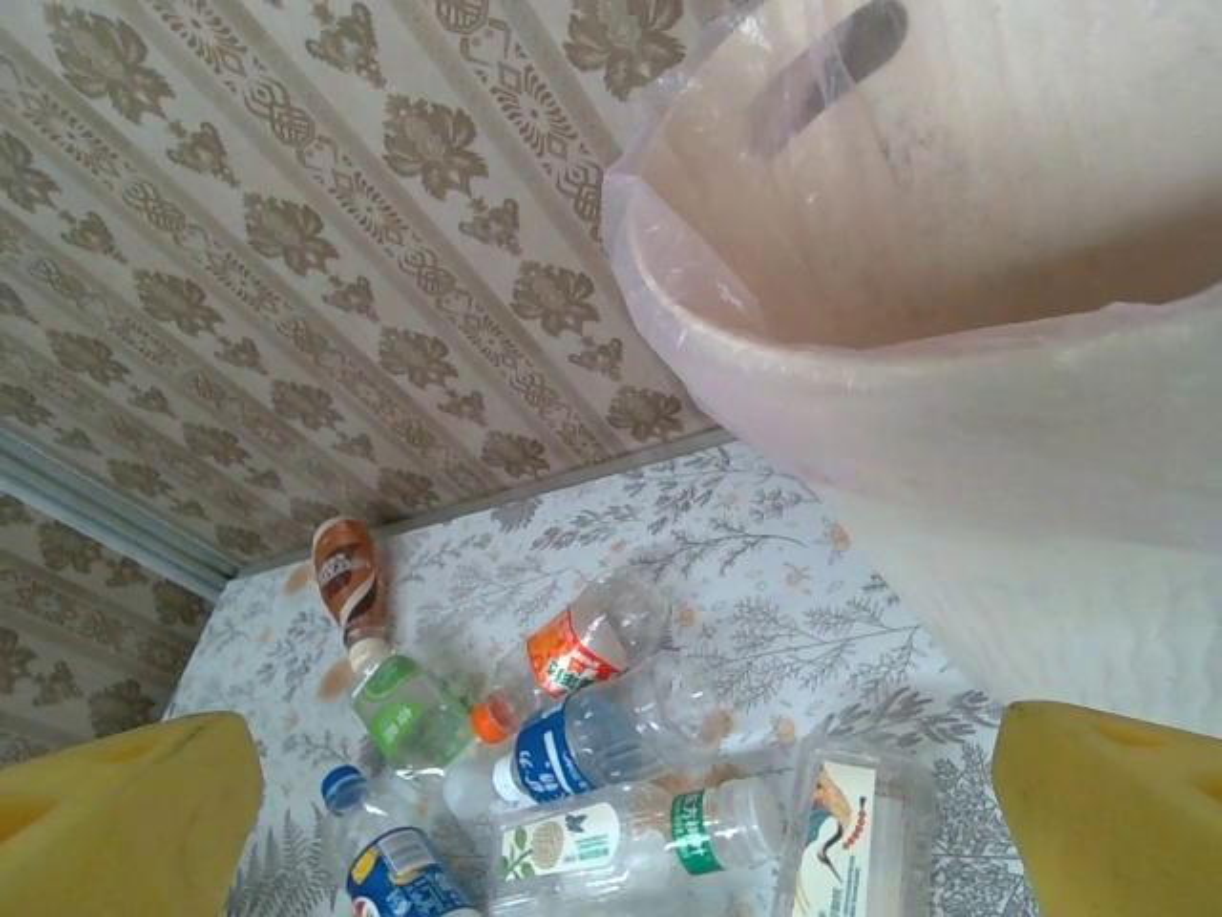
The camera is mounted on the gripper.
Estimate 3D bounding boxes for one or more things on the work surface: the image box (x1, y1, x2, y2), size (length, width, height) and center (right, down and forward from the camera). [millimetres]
1. clear plastic bottle: [443, 651, 724, 820], [188, 61, 68], [-21, 185, 454] mm

